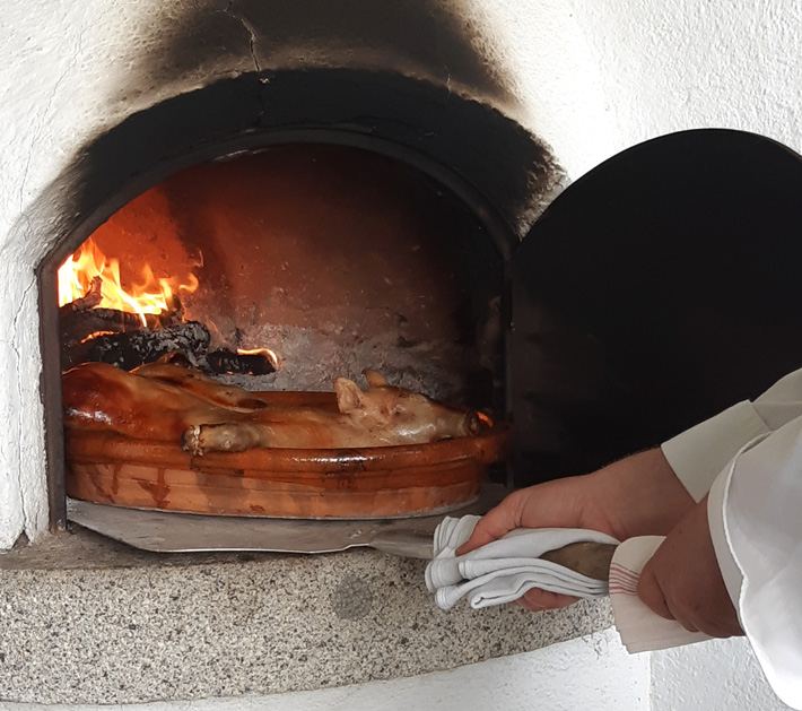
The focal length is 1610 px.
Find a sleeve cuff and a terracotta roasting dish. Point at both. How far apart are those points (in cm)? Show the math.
Sleeve cuff: at (723, 537), depth ≈ 132.0 cm
Terracotta roasting dish: at (284, 474), depth ≈ 181.2 cm
Gap in the image plane ≈ 39.6 cm
Depth gap = 181.2 - 132.0 = 49.2 cm
Distance = sqrt(gap in the image plane^2 + depth gap^2) = sqrt(39.6^2 + 49.2^2) = 63.2 cm
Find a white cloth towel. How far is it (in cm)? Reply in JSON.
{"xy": [530, 572], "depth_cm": 157.6}
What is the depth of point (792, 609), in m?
1.308
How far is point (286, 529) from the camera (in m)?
1.815
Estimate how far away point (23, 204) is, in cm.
171.4
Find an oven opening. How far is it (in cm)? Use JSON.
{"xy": [285, 341], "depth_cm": 221.8}
